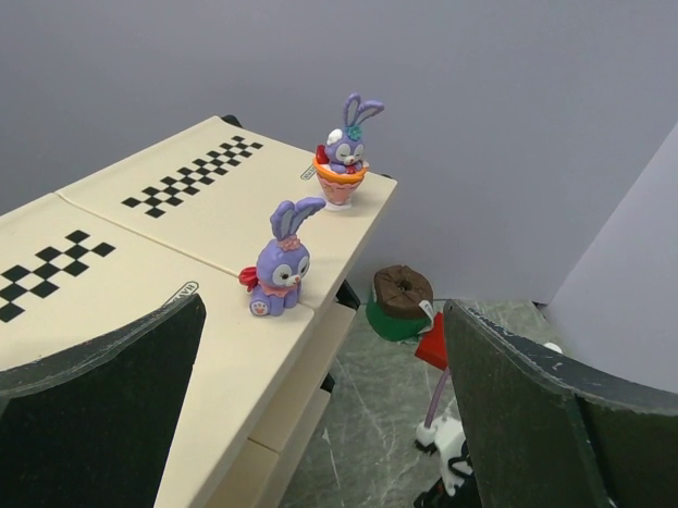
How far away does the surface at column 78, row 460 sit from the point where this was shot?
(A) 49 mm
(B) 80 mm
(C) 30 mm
(B)
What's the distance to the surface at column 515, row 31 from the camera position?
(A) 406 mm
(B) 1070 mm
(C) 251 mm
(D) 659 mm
(D)
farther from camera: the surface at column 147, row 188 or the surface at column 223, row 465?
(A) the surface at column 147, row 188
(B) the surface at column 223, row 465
(A)
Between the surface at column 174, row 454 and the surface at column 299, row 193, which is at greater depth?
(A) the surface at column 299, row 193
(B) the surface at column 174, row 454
(A)
